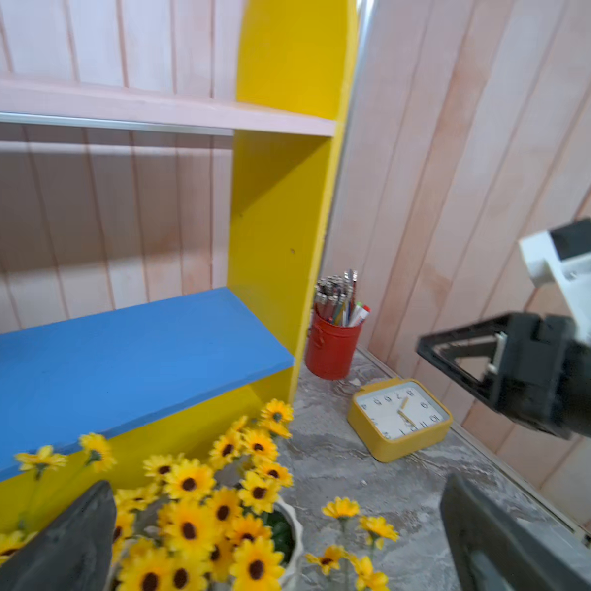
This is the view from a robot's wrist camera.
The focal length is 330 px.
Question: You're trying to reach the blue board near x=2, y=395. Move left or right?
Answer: left

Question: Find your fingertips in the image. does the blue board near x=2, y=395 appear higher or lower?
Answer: higher

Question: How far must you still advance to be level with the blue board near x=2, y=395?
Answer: about 7.6 inches

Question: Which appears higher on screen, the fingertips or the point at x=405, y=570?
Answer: the fingertips

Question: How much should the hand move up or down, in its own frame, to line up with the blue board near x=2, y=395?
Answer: down: 5.4 inches

